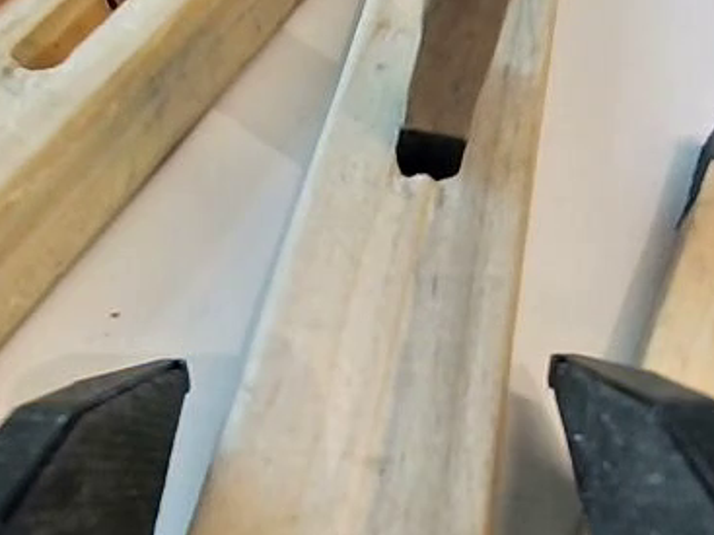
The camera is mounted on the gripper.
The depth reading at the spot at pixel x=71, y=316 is 11.7cm.
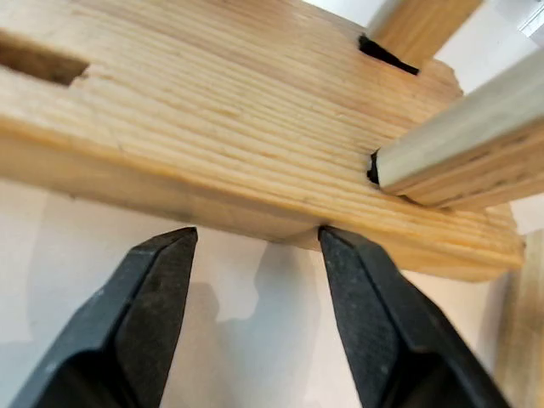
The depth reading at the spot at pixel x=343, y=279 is 7.8cm.
